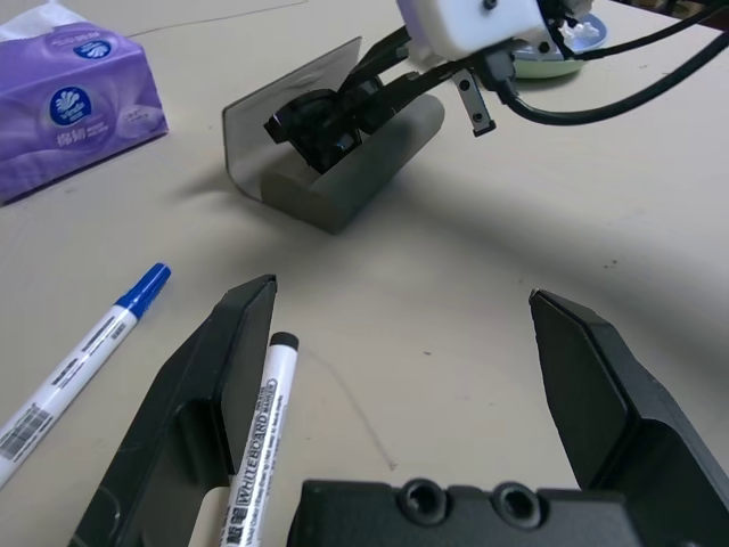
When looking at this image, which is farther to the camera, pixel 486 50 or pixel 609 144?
pixel 609 144

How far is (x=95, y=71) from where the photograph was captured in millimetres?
271

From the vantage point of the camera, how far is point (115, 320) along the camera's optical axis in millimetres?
205

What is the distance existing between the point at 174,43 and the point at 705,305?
1.620 ft

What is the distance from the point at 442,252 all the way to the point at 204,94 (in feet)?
0.84

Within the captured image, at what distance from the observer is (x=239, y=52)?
441 mm

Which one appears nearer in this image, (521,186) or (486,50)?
(486,50)

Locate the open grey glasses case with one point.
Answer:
(341,177)

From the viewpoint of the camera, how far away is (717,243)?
278 mm

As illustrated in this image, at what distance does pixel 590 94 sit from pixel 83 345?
456mm

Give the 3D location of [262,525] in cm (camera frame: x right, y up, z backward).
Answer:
(-3.7, -9.0, -16.1)

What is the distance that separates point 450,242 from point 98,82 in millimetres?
240

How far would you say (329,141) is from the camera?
0.965ft

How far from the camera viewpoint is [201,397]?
77 mm

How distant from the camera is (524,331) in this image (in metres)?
0.23

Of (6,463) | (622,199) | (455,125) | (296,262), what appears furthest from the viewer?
(455,125)

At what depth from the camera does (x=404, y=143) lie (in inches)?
12.04

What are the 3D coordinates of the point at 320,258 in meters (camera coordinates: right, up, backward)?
(-0.025, 0.011, -0.257)
